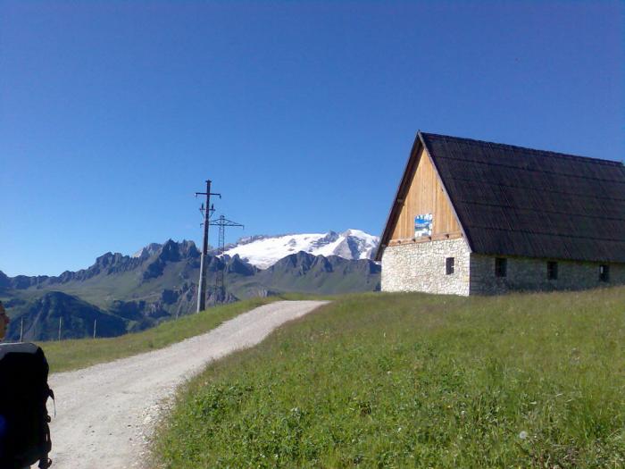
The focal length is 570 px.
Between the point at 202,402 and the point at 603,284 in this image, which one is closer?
the point at 202,402

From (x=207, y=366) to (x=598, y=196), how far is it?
2723 centimetres

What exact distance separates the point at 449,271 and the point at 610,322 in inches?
652

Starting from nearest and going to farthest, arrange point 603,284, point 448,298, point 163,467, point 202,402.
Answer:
point 163,467, point 202,402, point 448,298, point 603,284

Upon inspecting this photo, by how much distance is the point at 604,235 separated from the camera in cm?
3020

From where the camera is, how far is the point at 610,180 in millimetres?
34531

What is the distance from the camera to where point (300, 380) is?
31.5ft

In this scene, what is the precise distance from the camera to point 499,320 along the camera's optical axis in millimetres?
13719

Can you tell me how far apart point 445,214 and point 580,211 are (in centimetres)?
827

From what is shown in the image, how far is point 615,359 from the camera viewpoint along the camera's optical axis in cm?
849

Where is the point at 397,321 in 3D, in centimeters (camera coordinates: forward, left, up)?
(1644, -246, -249)

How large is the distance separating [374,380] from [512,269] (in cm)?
2073

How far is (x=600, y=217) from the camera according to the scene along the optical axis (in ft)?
102

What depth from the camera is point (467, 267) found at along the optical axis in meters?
26.7

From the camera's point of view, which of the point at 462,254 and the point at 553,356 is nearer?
the point at 553,356

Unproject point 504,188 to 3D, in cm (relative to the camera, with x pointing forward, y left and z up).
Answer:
(3044, -1026, 248)

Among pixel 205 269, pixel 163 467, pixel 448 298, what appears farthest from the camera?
pixel 205 269

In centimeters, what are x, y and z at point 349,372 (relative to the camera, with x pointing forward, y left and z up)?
(949, -62, -229)

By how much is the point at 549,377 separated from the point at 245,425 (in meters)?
4.04

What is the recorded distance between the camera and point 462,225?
88.7 ft

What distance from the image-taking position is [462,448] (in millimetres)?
5707

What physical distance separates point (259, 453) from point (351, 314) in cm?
1631

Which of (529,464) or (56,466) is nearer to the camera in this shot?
(529,464)
